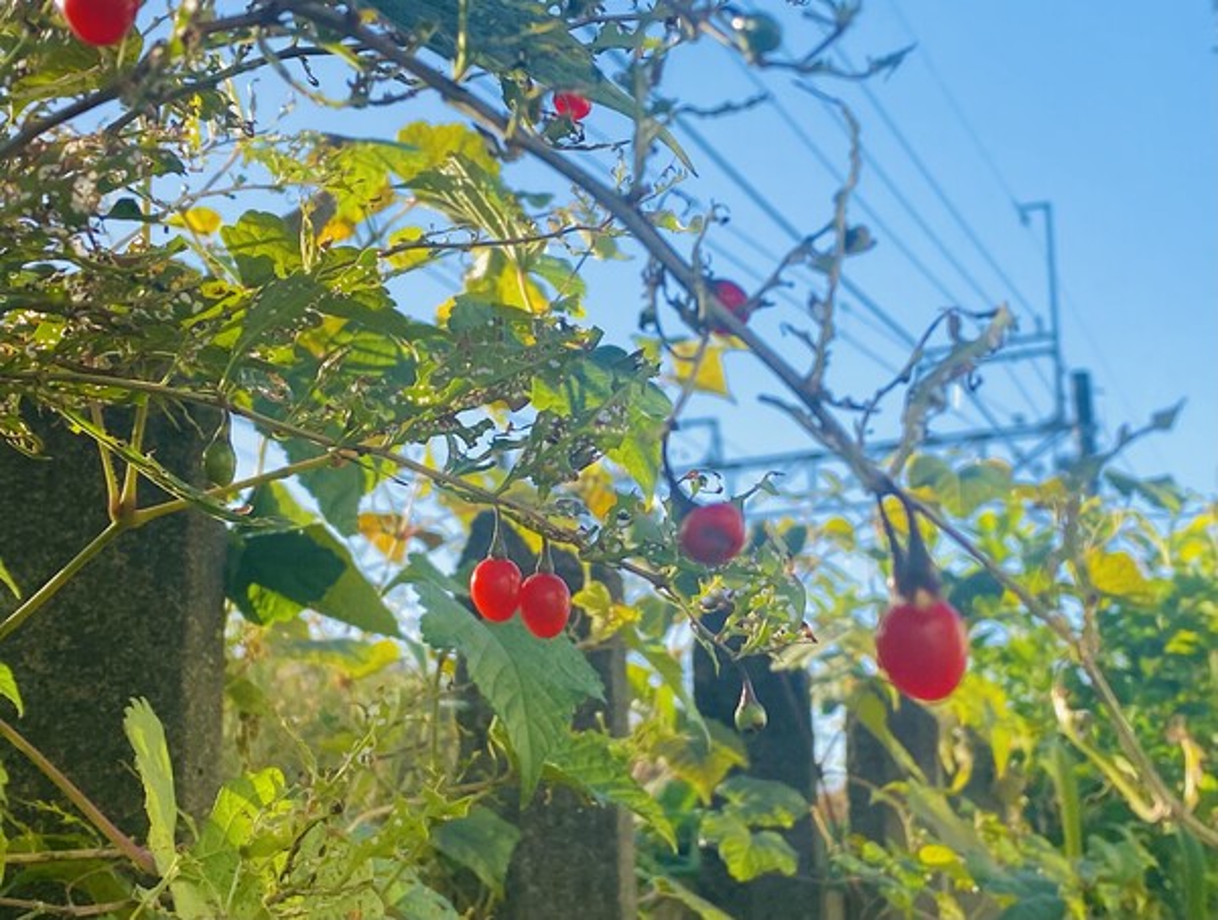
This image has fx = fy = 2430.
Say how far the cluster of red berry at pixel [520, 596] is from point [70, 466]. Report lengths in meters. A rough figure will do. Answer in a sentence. The distance from the cluster of red berry at pixel [520, 596] to point [70, 466] is 0.08 m.
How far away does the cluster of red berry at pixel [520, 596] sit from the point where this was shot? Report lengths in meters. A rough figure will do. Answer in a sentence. The camera is separated from the cluster of red berry at pixel [520, 596] by 0.38 m.
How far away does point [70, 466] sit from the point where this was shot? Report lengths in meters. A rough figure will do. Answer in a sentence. Looking through the camera, point [70, 466] is about 0.40 m away.
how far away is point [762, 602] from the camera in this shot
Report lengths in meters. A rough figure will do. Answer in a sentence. The distance from the camera to point [762, 602] comes out to 0.36 m.
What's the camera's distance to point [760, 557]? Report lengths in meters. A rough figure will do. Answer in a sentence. The scene depth at point [760, 557] is 0.36 m.
